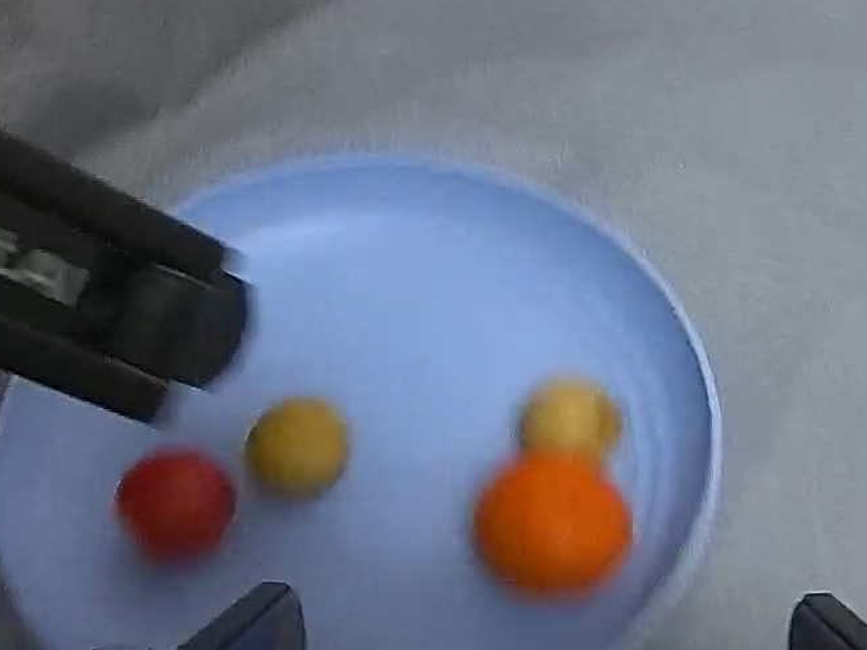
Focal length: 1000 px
If the red tomato at (172, 498) should be pushed away from the orange fruit at (555, 522), do the fingers go on its right or left side in the camera image? right
To grab the orange fruit at (555, 522) from the side while staying clear of the red tomato at (172, 498), approach from its right or left side, camera's view? right
